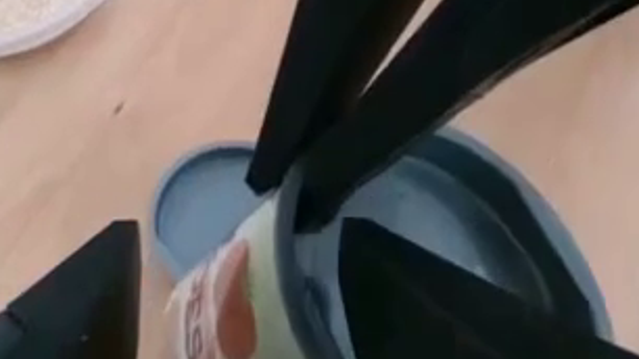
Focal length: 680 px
Operator: Work out how far the surface at (174, 88) is from the camera's viewpoint.
A. 321 mm
B. 1316 mm
C. 2663 mm
D. 650 mm
Robot: A
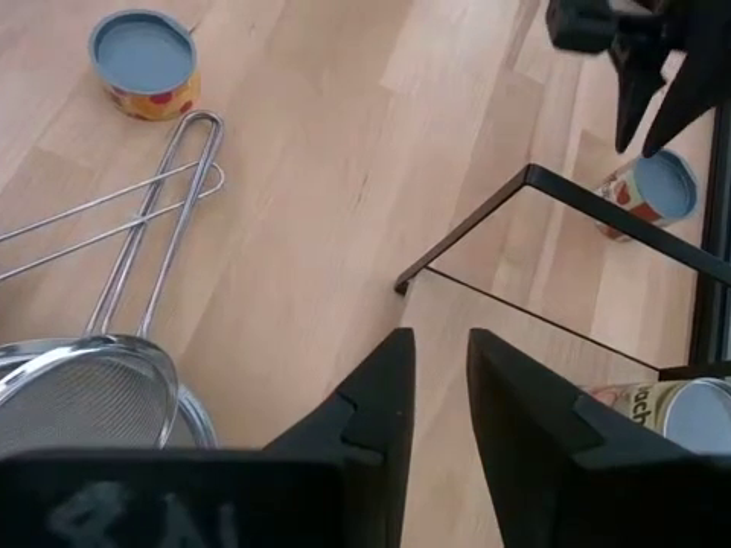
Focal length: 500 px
Operator: Work out how far the surface at (608, 148) is from the camera's viewpoint.
A. 109 mm
B. 221 mm
C. 450 mm
Robot: C
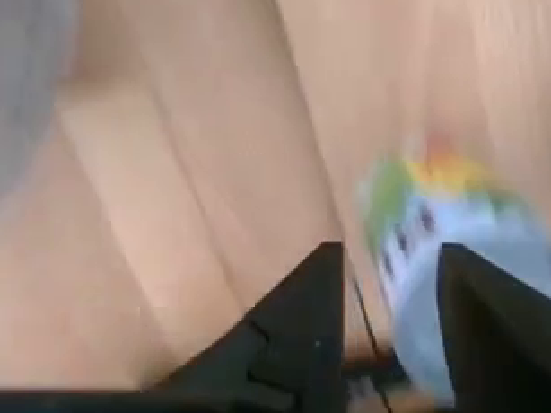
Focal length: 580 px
Operator: Work out how far the surface at (286, 69) is from the camera's viewpoint.
A. 270 mm
B. 498 mm
Robot: A
